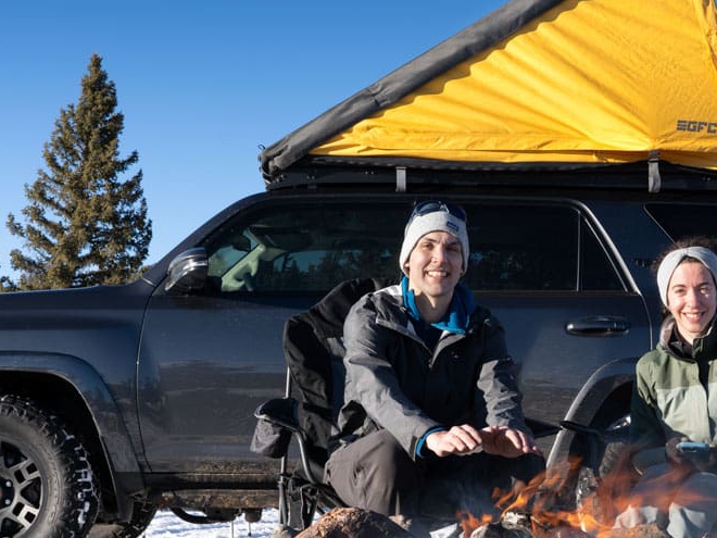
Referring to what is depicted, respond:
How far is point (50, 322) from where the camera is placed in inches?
203

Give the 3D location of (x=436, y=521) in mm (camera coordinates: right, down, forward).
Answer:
(253, 818, 3495)

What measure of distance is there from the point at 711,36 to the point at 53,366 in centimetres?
347

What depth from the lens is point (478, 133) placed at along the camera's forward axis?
17.1 ft

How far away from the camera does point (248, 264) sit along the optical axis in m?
5.21

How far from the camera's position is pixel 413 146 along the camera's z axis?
204 inches

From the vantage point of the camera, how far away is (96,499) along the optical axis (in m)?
5.05

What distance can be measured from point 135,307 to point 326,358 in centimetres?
135

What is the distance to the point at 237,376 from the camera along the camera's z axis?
4.96m

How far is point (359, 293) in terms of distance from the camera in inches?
162

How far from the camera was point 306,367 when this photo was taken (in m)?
4.06

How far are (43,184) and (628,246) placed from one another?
3107cm

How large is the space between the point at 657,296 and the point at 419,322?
1.67 metres

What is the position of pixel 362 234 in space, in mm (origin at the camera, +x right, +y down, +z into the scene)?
(26, -165, 5240)

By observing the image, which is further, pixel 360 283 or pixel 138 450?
pixel 138 450

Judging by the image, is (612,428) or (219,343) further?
(219,343)

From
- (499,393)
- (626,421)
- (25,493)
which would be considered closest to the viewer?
(499,393)

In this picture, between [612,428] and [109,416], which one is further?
[109,416]

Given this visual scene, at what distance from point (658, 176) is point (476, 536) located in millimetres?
2690

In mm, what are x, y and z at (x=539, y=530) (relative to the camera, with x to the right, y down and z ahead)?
(486, 705, 2867)

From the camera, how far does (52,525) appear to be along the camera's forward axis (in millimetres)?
4963

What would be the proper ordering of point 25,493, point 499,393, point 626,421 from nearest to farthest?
point 499,393 → point 626,421 → point 25,493

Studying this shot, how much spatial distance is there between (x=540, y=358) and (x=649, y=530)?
2.03 metres
